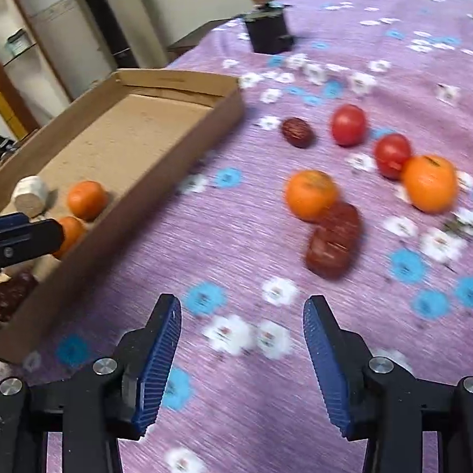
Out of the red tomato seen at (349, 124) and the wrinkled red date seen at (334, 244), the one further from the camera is the red tomato.
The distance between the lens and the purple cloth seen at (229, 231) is 21.6 centimetres.
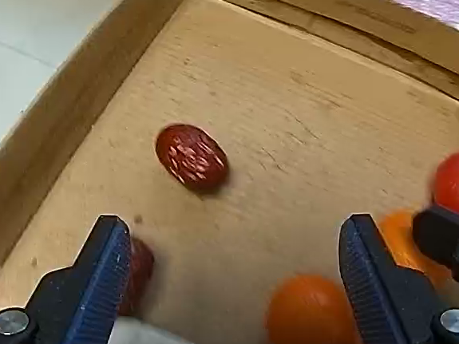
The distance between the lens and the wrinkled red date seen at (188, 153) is 18.5 centimetres.
